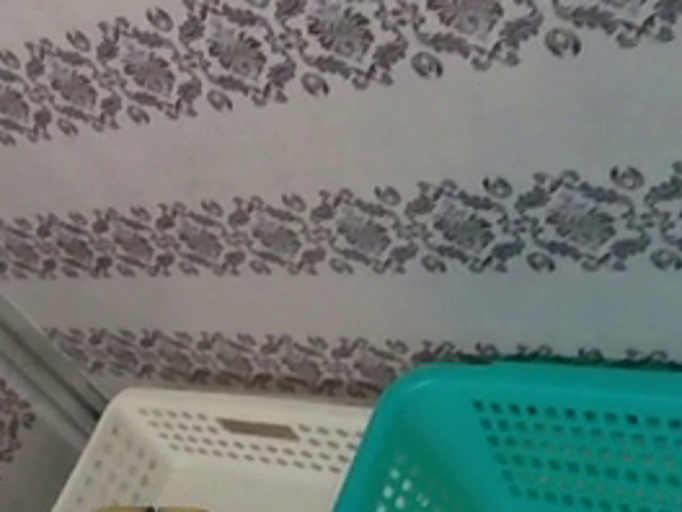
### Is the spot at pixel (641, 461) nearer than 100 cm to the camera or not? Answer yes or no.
yes

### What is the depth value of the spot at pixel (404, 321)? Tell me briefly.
Estimated at 62.5 cm.

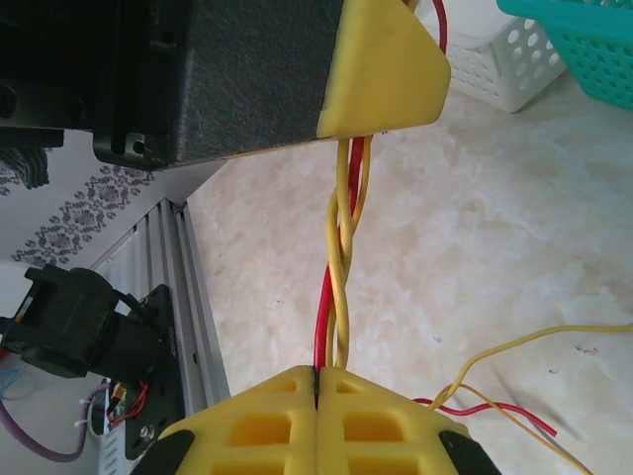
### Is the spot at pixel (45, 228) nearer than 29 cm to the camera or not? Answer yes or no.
no

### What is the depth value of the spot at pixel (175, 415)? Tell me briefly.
Estimated at 35.3 cm.

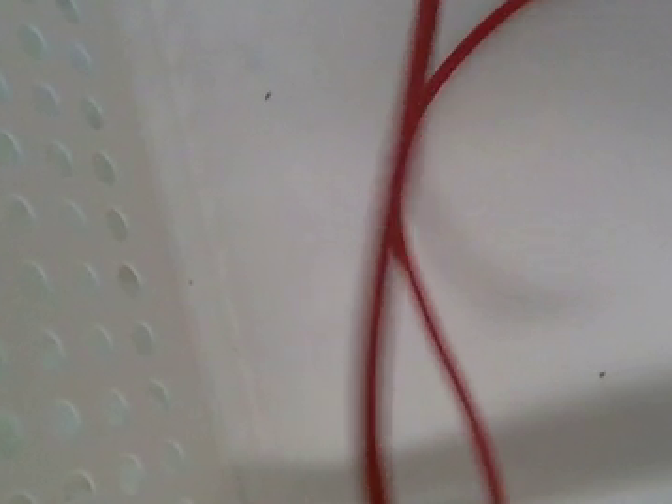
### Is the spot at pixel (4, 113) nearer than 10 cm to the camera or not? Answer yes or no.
no

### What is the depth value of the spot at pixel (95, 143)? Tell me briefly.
Estimated at 18.8 cm.

